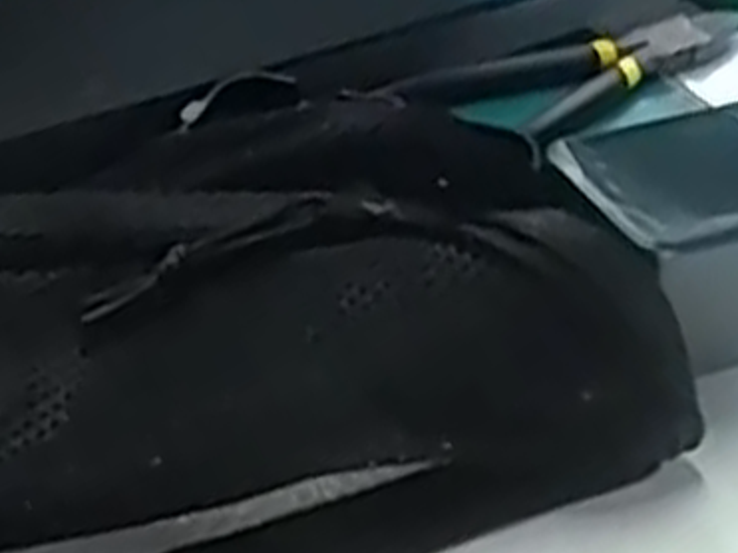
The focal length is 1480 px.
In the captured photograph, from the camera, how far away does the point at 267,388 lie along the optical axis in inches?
13.93

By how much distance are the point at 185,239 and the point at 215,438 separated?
2.11 inches

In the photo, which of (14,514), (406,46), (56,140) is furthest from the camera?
(406,46)

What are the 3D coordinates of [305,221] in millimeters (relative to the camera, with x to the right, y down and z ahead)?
(-17, -14, 375)

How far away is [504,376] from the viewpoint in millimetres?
367

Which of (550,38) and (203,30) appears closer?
(203,30)

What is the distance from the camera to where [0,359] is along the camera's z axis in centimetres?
35.8

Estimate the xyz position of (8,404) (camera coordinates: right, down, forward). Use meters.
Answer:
(-0.088, 0.031, 0.353)

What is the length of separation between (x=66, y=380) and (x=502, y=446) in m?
0.110

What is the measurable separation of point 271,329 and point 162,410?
0.109 ft

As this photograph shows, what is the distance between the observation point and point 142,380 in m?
0.359

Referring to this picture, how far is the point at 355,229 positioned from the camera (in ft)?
1.217

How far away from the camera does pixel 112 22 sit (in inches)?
19.65

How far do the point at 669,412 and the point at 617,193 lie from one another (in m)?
0.056

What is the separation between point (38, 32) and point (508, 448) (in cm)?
23.4

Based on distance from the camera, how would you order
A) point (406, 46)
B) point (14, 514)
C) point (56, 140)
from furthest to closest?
point (406, 46) → point (56, 140) → point (14, 514)

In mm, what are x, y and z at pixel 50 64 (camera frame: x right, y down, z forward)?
(-106, -71, 485)

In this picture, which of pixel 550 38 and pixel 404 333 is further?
pixel 550 38

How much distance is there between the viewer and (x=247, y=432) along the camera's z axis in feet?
1.170

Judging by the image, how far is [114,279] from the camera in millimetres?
372

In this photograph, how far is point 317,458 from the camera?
0.365m

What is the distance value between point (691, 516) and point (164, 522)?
129mm

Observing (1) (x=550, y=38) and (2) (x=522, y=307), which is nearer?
(2) (x=522, y=307)
